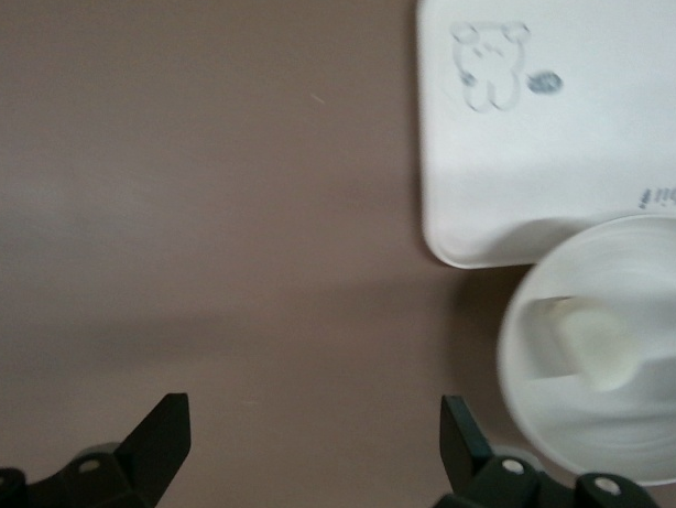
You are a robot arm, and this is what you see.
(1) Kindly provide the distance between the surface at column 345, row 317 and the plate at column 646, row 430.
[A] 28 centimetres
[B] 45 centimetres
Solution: A
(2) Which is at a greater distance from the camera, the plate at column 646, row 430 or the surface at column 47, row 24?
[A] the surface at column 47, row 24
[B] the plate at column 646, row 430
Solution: B
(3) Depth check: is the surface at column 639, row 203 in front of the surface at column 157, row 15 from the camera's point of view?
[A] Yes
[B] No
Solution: B
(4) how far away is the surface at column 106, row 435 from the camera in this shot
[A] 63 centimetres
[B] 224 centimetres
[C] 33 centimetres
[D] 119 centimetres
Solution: C
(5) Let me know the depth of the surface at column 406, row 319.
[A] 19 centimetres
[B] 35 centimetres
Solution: B
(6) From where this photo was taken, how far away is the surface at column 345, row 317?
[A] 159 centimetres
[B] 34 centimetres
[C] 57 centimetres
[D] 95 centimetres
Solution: B
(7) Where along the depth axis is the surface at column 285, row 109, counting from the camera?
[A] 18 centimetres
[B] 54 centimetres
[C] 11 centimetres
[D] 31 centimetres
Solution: D
